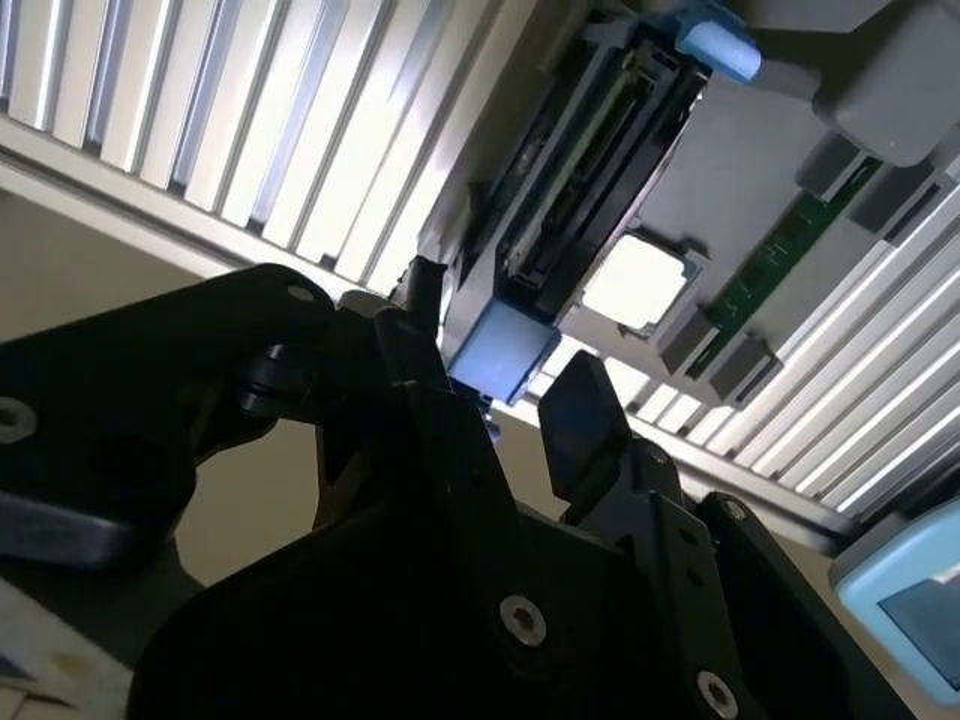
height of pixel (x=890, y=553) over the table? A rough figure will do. 0.04 m
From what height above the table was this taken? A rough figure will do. 0.29 m
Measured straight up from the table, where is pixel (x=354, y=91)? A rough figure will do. 0.00 m
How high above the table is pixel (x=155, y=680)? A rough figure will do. 0.26 m
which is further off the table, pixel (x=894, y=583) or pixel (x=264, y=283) Pixel (x=264, y=283)
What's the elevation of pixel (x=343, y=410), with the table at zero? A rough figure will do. 0.21 m
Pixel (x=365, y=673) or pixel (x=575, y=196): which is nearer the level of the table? Pixel (x=575, y=196)
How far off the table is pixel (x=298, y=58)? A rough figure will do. 0.00 m
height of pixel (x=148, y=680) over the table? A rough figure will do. 0.26 m
